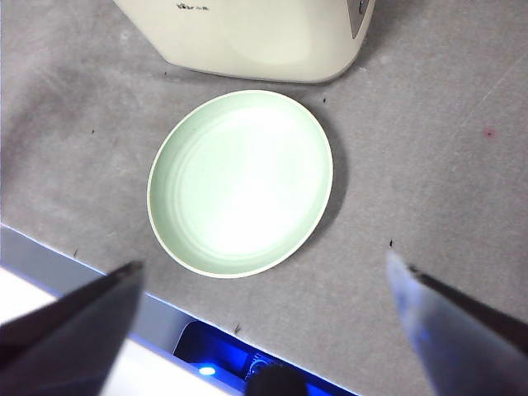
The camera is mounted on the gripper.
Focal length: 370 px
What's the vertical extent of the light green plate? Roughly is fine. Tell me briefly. The light green plate rises 0.03 meters from the table.
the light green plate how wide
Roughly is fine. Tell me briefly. The light green plate has a width of 0.20 meters.
